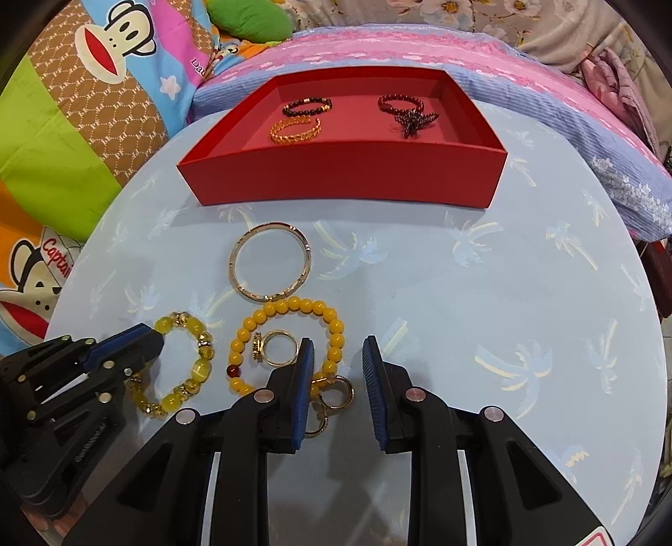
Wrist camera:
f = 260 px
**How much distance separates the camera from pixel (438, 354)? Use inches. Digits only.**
4.8

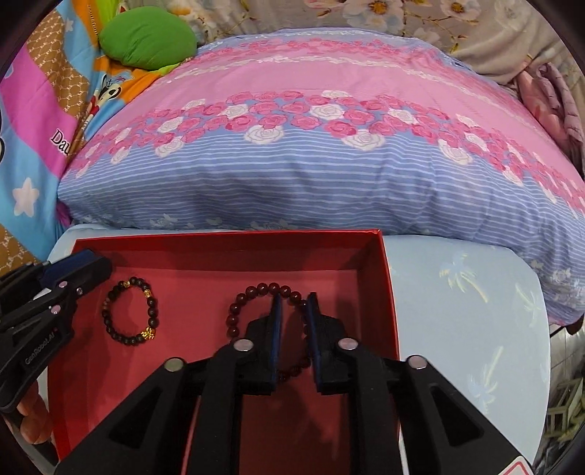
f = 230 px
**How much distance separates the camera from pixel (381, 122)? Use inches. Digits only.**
7.7

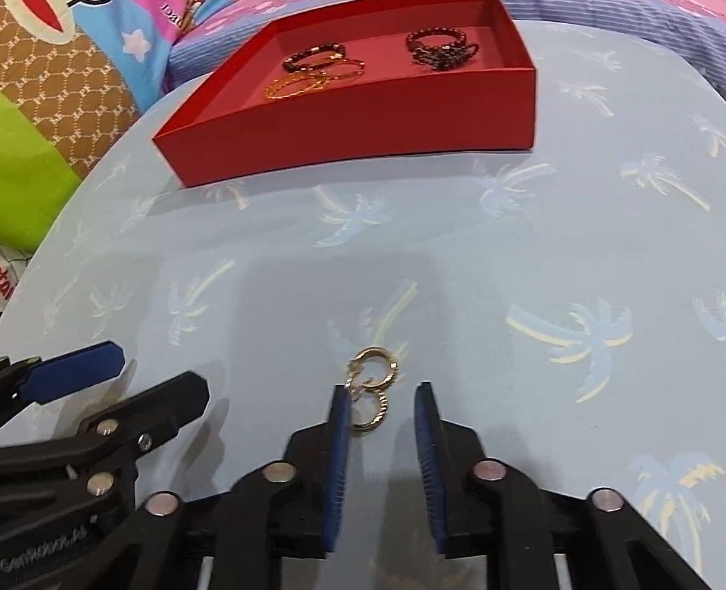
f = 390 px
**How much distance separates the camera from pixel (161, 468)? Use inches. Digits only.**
5.8

